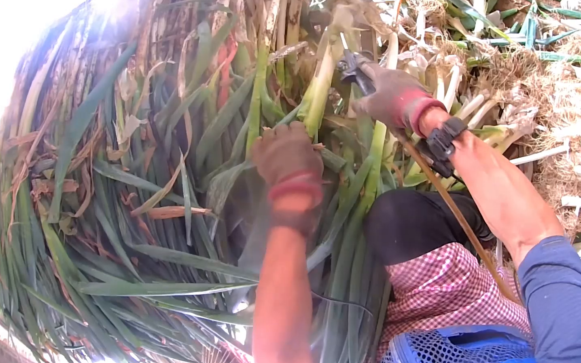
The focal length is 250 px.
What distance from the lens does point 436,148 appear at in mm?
261

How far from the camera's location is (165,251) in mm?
360

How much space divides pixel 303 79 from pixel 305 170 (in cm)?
30.0

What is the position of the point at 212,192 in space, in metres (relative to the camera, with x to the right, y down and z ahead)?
(-0.132, 0.018, 0.405)

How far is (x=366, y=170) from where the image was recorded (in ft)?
1.360

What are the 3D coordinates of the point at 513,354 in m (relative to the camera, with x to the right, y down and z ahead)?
(0.218, 0.185, 0.124)

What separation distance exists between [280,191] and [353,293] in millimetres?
218

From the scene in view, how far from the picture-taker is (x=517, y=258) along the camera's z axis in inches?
7.27

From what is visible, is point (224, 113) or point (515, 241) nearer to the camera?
point (515, 241)

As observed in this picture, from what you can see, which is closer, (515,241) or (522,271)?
(522,271)

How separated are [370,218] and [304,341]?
19.9 cm

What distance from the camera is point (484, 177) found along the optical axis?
21.6 cm

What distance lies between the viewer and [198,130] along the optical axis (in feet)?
1.477

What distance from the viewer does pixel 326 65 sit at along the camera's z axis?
0.445 m

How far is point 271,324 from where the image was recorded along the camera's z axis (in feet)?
0.839

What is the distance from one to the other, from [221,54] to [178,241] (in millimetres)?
374

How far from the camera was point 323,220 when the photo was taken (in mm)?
450

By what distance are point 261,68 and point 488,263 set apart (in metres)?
0.505

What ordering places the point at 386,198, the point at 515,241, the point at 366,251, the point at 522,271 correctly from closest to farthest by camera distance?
the point at 522,271 < the point at 515,241 < the point at 386,198 < the point at 366,251

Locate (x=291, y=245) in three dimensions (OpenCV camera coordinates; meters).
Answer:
(0.001, 0.080, 0.302)

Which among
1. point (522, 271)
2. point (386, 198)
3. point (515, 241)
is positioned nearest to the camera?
point (522, 271)

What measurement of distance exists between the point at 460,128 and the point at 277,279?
0.282 meters

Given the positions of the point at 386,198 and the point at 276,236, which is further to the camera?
the point at 386,198
